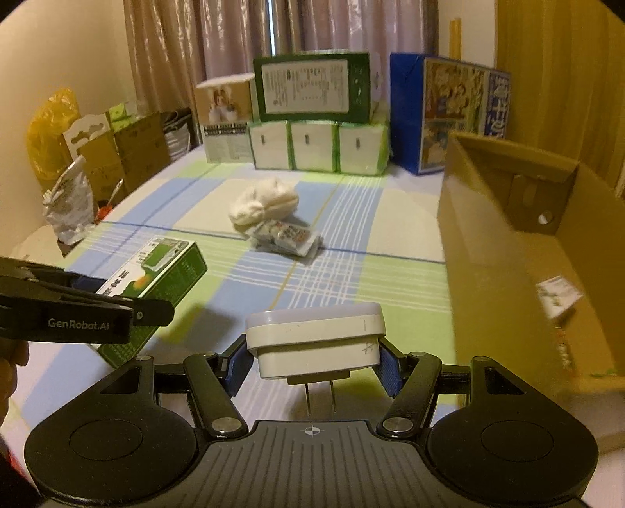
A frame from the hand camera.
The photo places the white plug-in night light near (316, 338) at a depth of 10.6 centimeters.
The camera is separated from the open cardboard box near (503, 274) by 13.9 centimeters.
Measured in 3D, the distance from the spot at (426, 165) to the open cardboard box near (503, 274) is 40.3 centimeters.
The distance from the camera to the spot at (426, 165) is 47.9 centimeters.
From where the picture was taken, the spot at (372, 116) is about 45.1 centimeters away.
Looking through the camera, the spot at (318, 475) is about 4.3 centimeters away.
